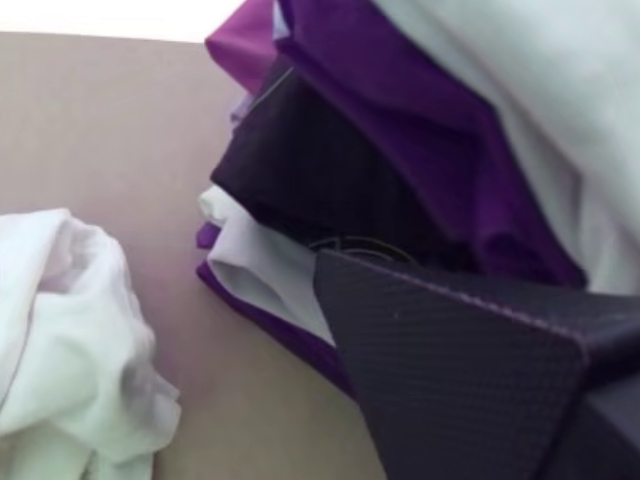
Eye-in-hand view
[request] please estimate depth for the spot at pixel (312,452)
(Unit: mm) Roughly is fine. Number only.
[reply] 254
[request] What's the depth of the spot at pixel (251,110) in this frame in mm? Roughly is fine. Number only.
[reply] 171
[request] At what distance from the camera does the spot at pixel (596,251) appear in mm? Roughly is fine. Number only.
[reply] 121
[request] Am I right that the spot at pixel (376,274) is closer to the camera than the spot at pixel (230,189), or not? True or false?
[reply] True
